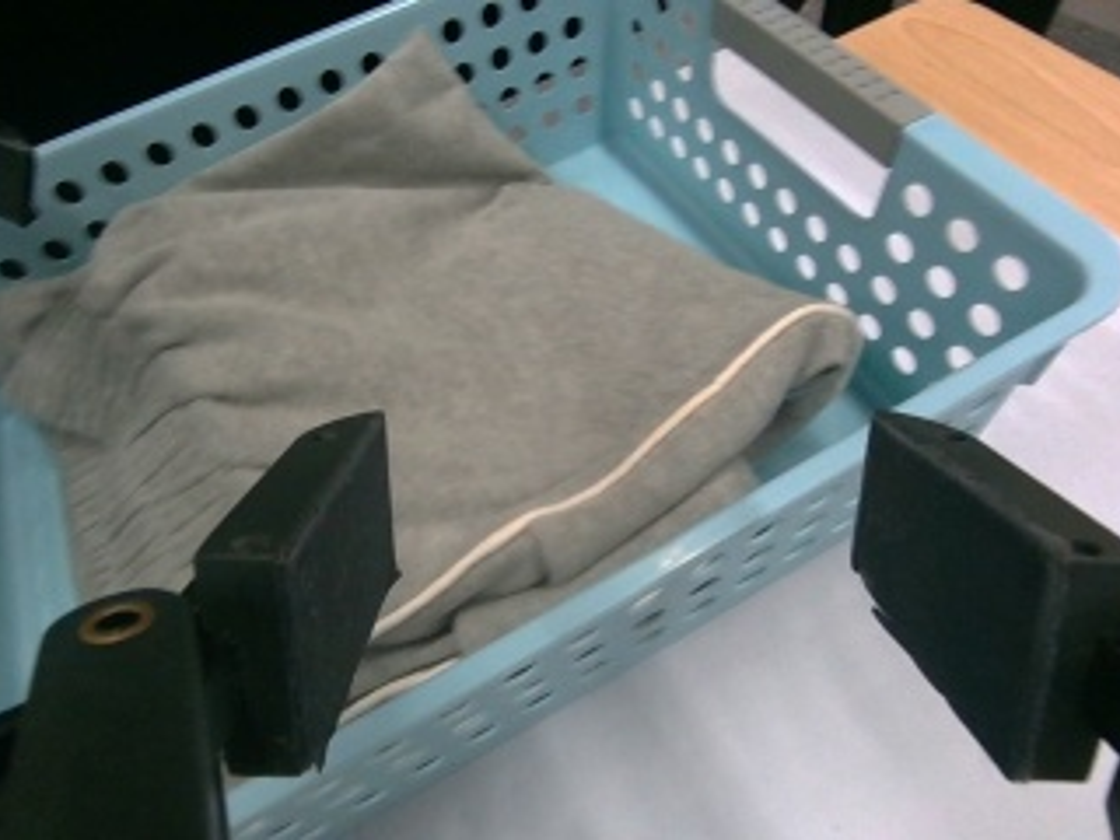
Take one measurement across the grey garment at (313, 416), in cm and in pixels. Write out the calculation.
True span ≈ 20.1 cm
Opposite edges: (73, 559), (636, 225)
Span in pixels = √((636 − 73)² + (559 − 225)²) = 655 px
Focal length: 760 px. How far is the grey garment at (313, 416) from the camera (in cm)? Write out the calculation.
Distance = focal length × true span / span in pixels = 760 × 20.1 / 655 = 23.3 cm
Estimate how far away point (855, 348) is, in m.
0.185
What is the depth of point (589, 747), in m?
0.193
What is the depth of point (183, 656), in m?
0.061
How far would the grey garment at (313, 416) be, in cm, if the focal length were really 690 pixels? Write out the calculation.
Distance = focal length × true span / span in pixels = 690 × 20.1 / 655 = 21.2 cm
